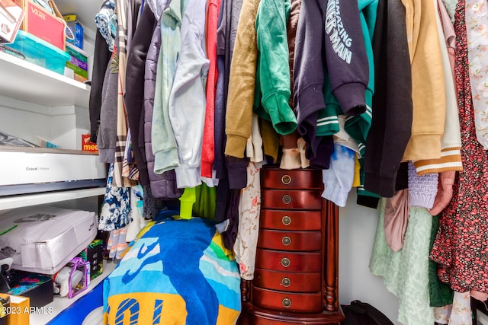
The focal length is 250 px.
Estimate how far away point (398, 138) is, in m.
0.793
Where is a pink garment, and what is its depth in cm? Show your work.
Location: (396, 219)
Edges: (393, 250), (399, 190)
Size in pixels = sqrt((399 - 393)^2 + (250 - 190)^2) = 60 px
Physical size ≈ 26.0 cm
Depth = focal length * physical size / size in pixels = 250 * 26.0 / 60 = 108.3 cm
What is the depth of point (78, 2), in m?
1.262
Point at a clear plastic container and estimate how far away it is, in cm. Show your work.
Location: (40, 52)
Edges: (15, 38), (65, 65)
Size in pixels = sqrt((65 - 15)^2 + (65 - 38)^2) = 57 px
Physical size ≈ 22.4 cm
Depth = focal length * physical size / size in pixels = 250 * 22.4 / 57 = 98.2 cm
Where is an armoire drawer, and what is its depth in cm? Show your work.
Location: (287, 301)
Edges: (252, 297), (322, 304)
Size in pixels = sqrt((322 - 252)^2 + (304 - 297)^2) = 70 px
Physical size ≈ 29.5 cm
Depth = focal length * physical size / size in pixels = 250 * 29.5 / 70 = 105.4 cm
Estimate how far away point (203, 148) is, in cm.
94.4
